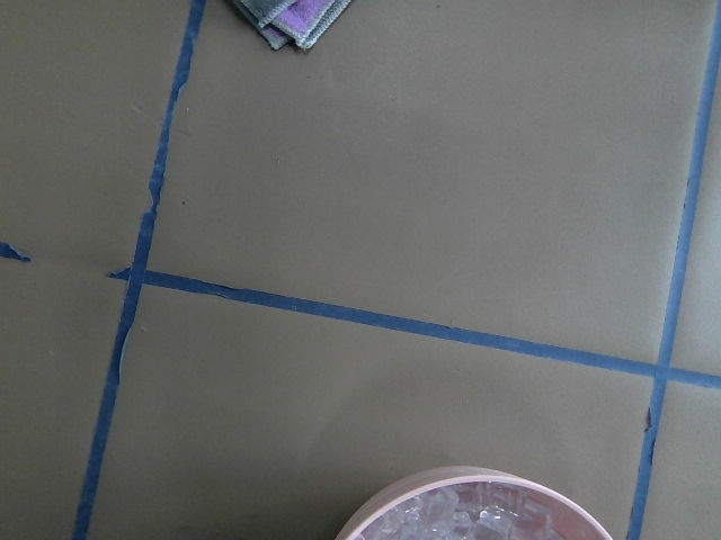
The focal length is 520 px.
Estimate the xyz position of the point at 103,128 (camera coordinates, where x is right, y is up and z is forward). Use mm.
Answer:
(-187, 101, 375)

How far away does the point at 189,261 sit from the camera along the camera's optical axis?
379 millimetres

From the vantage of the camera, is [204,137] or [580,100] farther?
[580,100]

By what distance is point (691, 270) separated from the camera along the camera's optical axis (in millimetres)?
412

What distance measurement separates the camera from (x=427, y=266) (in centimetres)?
39.4

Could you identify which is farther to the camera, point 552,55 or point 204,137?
point 552,55

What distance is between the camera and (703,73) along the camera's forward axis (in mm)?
417

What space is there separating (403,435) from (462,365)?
69mm

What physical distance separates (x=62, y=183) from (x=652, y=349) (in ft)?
1.510

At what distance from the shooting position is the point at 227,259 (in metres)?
0.381

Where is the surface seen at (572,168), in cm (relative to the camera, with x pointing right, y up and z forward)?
(16.4, 7.8, 40.6)

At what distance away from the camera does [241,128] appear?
38.4 centimetres

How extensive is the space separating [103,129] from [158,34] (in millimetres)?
81

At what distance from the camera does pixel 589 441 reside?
40.1 centimetres

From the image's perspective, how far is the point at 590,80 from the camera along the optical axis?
40.9cm

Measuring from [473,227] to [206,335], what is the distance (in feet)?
0.704

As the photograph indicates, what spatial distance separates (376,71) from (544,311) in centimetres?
22.4

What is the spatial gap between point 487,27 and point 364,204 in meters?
0.168

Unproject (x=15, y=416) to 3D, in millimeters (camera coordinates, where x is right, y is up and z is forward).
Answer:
(-244, -105, 365)

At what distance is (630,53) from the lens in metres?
0.412
